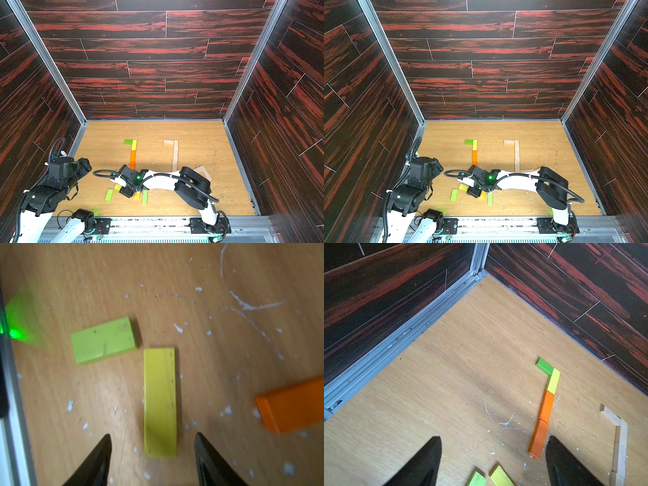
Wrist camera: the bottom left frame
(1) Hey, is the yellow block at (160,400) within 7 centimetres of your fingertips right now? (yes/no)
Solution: Yes
